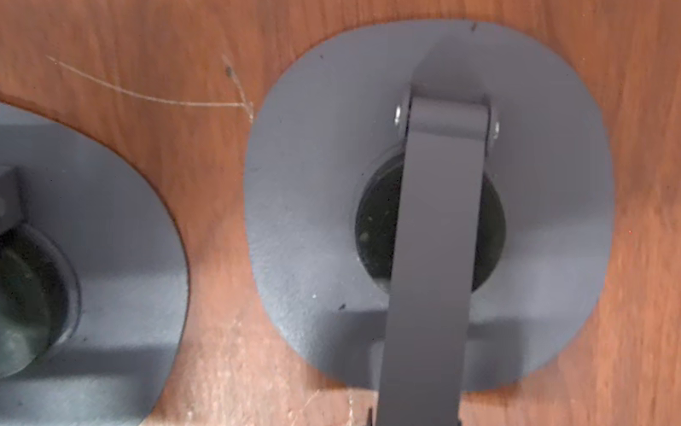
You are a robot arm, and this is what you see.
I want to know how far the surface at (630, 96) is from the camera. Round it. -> 0.11 m
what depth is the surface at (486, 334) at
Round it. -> 0.13 m
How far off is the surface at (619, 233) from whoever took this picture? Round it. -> 0.12 m
